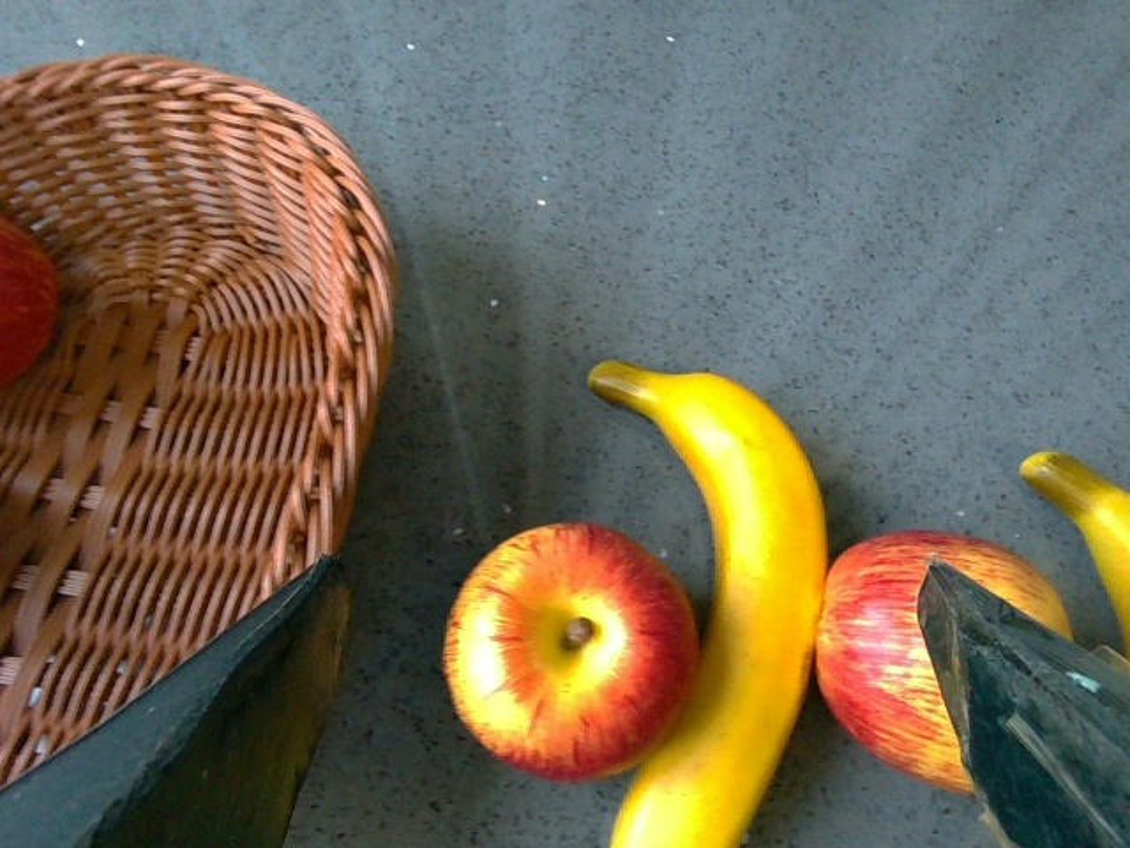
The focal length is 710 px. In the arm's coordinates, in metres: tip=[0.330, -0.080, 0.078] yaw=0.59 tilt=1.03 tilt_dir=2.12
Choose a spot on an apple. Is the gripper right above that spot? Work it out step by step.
Apple: at (571, 643)
Going straight down, the gripper lands at: (565, 685)
Offset right in the picture ~ 0.002 m
Offset up in the picture ~ 0.011 m
Picture right, in the arm's axes = (cos(yaw), sin(yaw)) = (cos(0.59), sin(0.59)) = (0.831, 0.556)
Picture up, in the arm's axes = (-sin(yaw), cos(yaw)) = (-0.556, 0.831)
Move = offset right * picture right + offset up * picture up = 0.002 * (0.831, 0.556) + 0.011 * (-0.556, 0.831) = (-0.004, 0.010) m
Target = tip + move = (0.330, -0.080) + (-0.004, 0.010) = (0.326, -0.070) m
Distance to move = sqrt((-0.004)**2 + 0.010**2) = 0.011 m
Lined up (within 0.02 m)? 0.011 < 0.02, so yes
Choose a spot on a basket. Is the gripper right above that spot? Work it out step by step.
Basket: at (186, 431)
Going straight down, the gripper lands at: (565, 685)
Offset right in the picture ~ -0.138 m
Offset up in the picture ~ 0.092 m
Picture right, in the arm's axes = (cos(yaw), sin(yaw)) = (cos(0.59), sin(0.59)) = (0.831, 0.556)
Picture up, in the arm's axes = (-sin(yaw), cos(yaw)) = (-0.556, 0.831)
Move = offset right * picture right + offset up * picture up = -0.138 * (0.831, 0.556) + 0.092 * (-0.556, 0.831) = (-0.166, 0.000) m
Target = tip + move = (0.330, -0.080) + (-0.166, 0.000) = (0.164, -0.080) m
Distance to move = sqrt((-0.166)**2 + 0.000**2) = 0.166 m
Lined up (within 0.02 m)? 0.166 >= 0.02, so no
